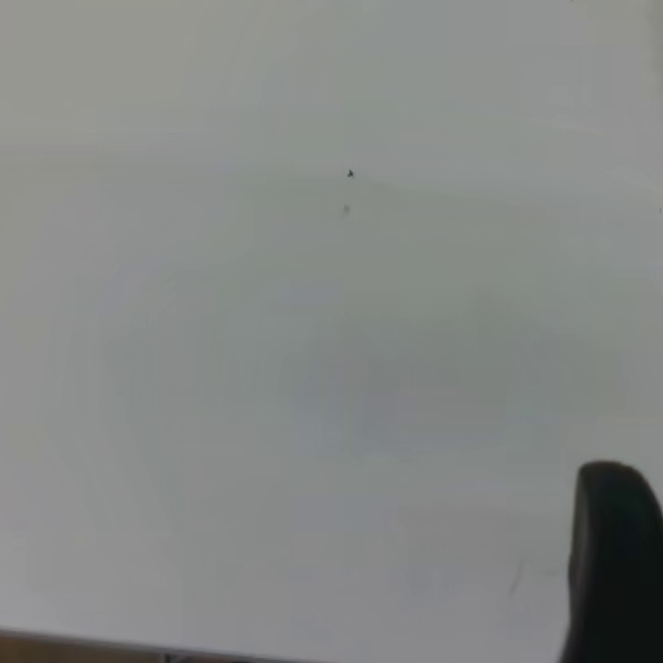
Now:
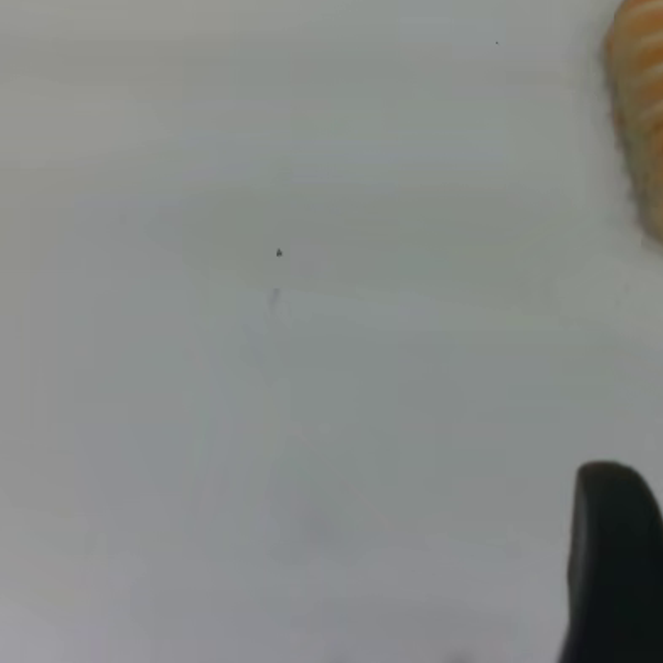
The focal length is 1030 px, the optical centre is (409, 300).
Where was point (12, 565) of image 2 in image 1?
[74, 450]
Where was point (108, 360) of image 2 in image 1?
[180, 265]
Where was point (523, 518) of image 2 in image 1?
[589, 434]
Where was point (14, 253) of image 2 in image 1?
[94, 165]
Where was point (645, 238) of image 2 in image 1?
out of view
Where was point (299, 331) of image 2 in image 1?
[368, 249]
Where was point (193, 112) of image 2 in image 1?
[274, 47]
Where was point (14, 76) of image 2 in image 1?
[105, 9]
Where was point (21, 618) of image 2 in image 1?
[79, 500]
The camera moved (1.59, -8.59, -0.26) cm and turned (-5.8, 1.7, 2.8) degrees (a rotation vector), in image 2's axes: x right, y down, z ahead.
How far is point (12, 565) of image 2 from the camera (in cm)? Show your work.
Same point in image 1: (74, 450)
Lens distortion: small
Without the rotation = (74, 450) rotated by (5.8, -1.7, -2.8) degrees = (49, 363)
Shift in y = 363 − 565 = -202 px
Pixels from centre = 363 − 300 = 63 px
Depth = (focal length × move down − pixels from centre × move ahead) / shift = (1030 × (-8.59) − 63 × (-0.26)) / (-202) = (-8847.7 − (-16.38)) / (-202) = -8831.32 / (-202) = 43.7 cm
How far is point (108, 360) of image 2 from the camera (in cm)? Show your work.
Same point in image 1: (180, 265)
Lens distortion: small
Without the rotation = (180, 265) rotated by (5.8, -1.7, -2.8) degrees = (142, 172)
Shift in y = 172 − 360 = -188 px
Pixels from centre = 172 − 300 = -128 px
Depth = (focal length × move down − pixels from centre × move ahead) / shift = (1030 × (-8.59) − (-128) × (-0.26)) / (-188) = (-8847.7 − 33.28) / (-188) = -8880.98 / (-188) = 47.2 cm
